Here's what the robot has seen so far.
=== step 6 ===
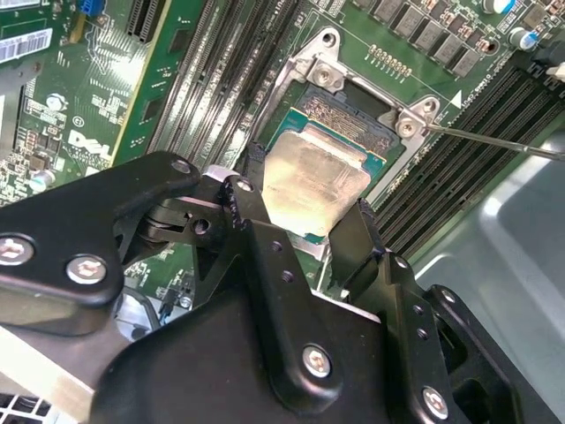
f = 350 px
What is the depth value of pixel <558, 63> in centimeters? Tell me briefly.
13.3 centimetres or so.
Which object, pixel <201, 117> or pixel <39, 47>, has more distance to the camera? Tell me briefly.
Pixel <201, 117>, I'd say.
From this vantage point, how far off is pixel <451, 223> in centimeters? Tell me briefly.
19.8 centimetres.
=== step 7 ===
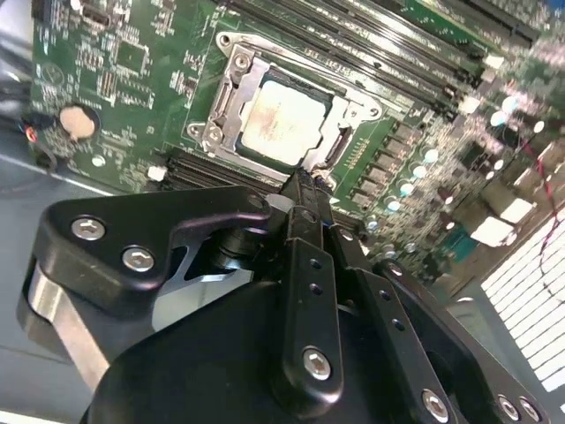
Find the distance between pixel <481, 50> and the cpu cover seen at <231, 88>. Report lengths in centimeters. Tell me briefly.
Around 13.2 centimetres, point to point.
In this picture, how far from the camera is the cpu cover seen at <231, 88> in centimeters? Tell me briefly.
Estimated at 19.7 centimetres.
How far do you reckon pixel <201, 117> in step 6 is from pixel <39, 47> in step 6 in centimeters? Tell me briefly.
About 6.5 centimetres apart.
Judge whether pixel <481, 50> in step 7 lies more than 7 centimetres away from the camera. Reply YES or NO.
YES.
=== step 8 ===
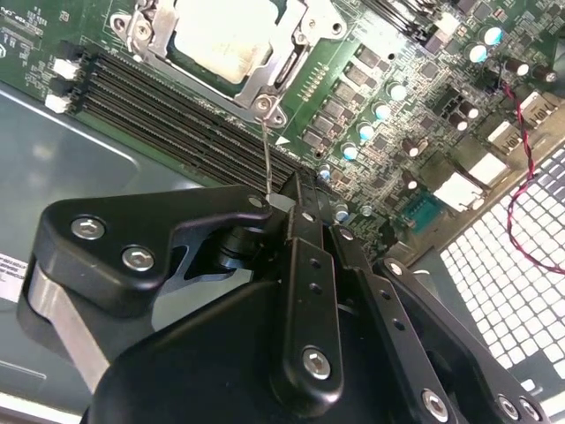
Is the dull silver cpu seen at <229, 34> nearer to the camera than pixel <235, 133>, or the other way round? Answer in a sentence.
The dull silver cpu seen at <229, 34> is closer to the camera.
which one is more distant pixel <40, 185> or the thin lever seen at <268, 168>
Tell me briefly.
The thin lever seen at <268, 168>, I'd say.
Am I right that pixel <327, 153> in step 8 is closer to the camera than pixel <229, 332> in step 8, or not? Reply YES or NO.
NO.
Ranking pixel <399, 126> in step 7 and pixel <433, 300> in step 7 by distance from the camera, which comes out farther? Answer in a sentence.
I'd go with pixel <399, 126> in step 7.
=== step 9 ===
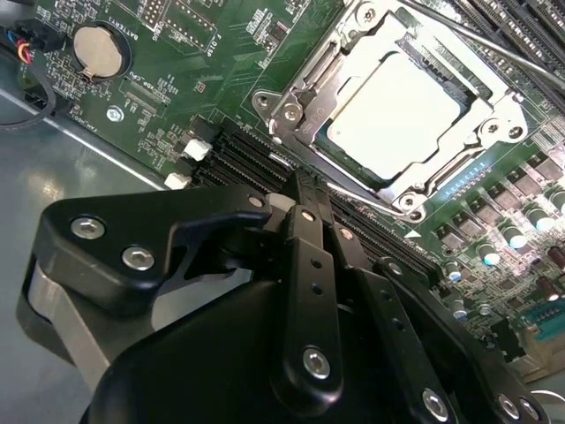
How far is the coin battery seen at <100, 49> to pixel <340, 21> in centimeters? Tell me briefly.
roughly 9.6 centimetres
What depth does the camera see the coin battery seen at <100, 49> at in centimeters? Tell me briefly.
Roughly 14.0 centimetres from the viewpoint.
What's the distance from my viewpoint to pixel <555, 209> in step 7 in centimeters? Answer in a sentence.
The depth is 20.2 centimetres.
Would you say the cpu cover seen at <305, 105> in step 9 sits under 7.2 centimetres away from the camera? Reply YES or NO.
NO.
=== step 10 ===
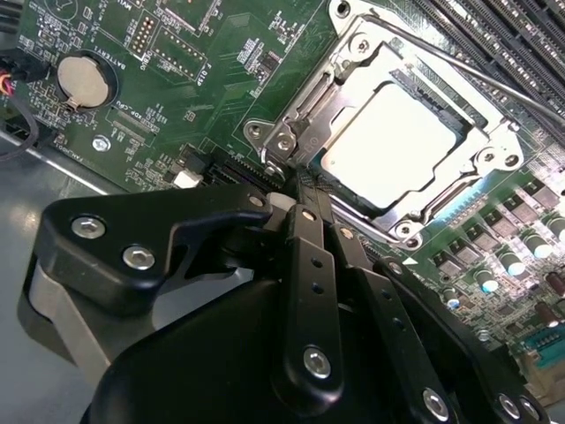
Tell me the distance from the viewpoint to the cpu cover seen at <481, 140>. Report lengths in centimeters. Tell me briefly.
Looks like 13.7 centimetres.
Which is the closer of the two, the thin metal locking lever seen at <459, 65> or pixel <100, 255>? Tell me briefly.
pixel <100, 255>
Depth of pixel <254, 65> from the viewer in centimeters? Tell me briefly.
Somewhere near 13.4 centimetres.
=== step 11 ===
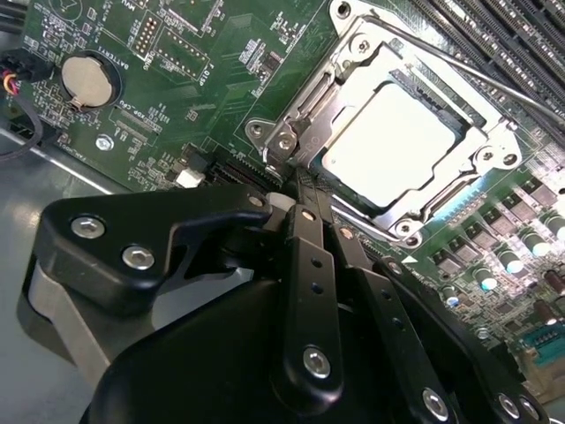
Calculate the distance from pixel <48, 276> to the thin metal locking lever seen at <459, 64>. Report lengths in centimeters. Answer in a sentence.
That's roughly 14.4 centimetres.
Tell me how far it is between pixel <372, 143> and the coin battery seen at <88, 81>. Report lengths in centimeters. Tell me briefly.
11.6 centimetres
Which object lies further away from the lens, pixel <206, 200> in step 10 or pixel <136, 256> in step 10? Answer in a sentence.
It would be pixel <206, 200> in step 10.
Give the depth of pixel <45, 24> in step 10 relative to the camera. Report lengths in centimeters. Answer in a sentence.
I'd estimate 13.2 centimetres.
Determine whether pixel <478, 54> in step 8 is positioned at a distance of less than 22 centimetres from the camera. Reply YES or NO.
YES.
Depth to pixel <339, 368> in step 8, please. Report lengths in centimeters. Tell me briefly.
Roughly 6.4 centimetres.
